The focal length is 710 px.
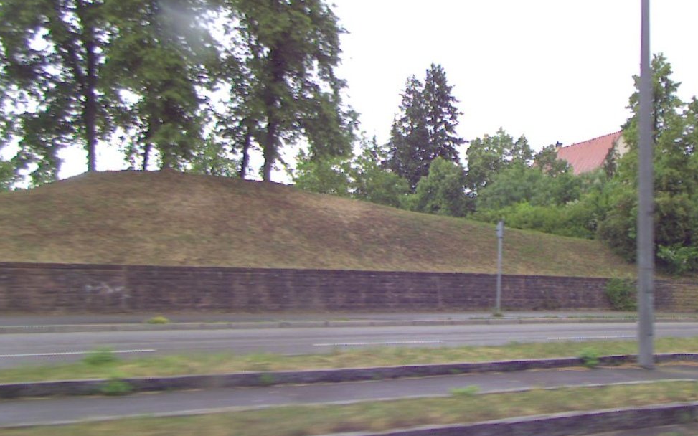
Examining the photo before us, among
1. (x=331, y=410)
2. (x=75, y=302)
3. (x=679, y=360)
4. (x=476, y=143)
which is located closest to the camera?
(x=331, y=410)

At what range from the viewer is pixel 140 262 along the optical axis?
1995cm

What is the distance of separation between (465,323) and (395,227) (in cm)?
951

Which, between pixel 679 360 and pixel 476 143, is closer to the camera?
pixel 679 360

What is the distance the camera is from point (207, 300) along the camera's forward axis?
65.4 feet

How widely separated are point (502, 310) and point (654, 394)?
15.1 metres

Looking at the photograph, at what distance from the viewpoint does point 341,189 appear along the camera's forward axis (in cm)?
3675

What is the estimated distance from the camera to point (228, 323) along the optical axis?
16.5m

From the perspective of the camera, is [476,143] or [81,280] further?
[476,143]

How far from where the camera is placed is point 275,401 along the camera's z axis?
723cm

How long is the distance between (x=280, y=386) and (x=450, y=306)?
52.5 ft

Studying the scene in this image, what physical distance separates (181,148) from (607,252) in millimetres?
17897

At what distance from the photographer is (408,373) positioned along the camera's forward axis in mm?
8621

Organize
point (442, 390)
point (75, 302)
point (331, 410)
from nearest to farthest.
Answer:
1. point (331, 410)
2. point (442, 390)
3. point (75, 302)

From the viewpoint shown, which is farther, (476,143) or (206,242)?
(476,143)

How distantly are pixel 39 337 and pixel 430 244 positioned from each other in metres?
16.0

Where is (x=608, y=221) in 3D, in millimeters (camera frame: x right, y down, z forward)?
(11369, 123, 30134)

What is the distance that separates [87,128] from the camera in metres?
29.6

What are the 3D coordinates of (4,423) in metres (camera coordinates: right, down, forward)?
(-2.99, 1.73, 6.33)

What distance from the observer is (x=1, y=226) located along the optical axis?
20759 millimetres

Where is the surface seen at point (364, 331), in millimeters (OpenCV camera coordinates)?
(389, 2539, 16306)

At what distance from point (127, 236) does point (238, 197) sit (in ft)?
18.0

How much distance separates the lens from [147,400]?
7.21 meters
